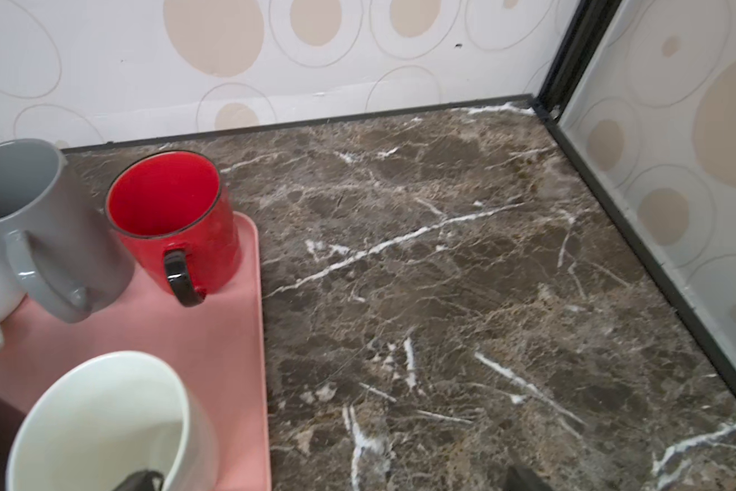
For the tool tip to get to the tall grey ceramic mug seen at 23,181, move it 23.0cm left, 1.8cm up and 22.5cm forward.
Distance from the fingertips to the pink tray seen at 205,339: 24.0cm.
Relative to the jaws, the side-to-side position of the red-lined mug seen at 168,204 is 13.9cm left.
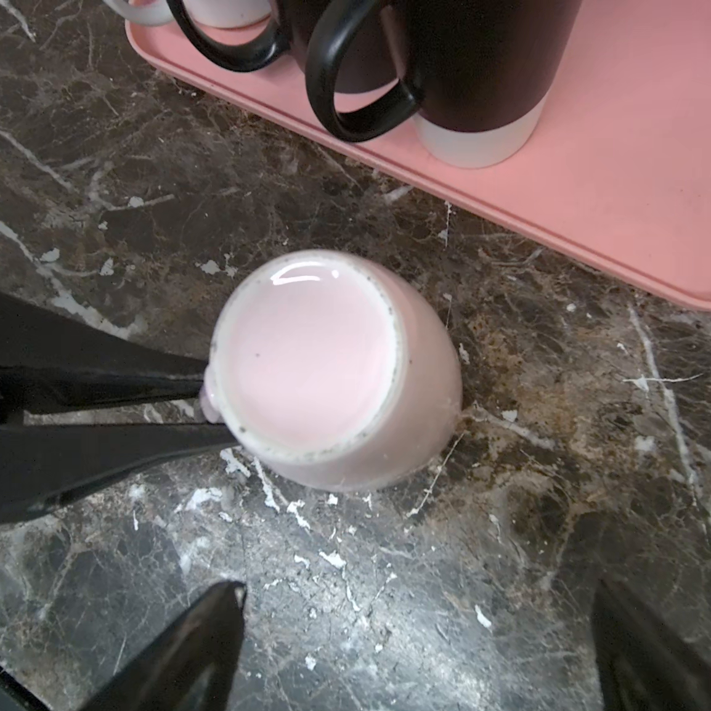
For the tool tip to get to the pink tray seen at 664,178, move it 12.6cm right, 7.3cm up and 15.9cm forward.
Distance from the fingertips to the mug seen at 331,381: 5.2cm.
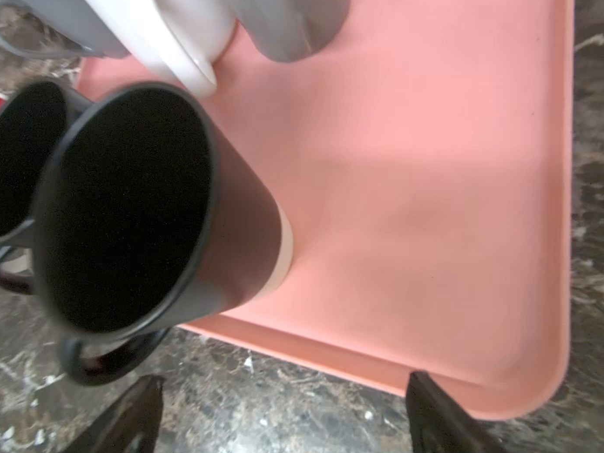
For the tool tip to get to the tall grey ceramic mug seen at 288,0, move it 0.4cm right, 11.1cm up and 9.6cm forward.
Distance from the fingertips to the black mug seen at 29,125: 19.2cm.
